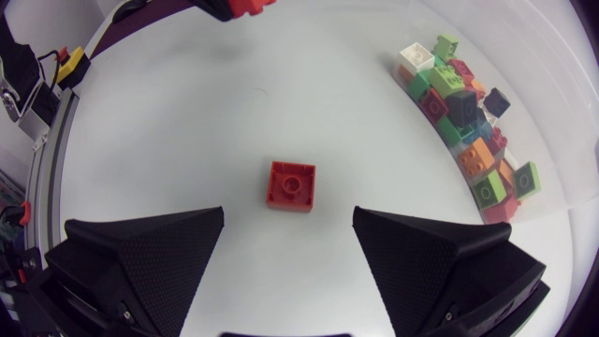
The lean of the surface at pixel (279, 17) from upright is 90 degrees.
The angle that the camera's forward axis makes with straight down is 24 degrees.
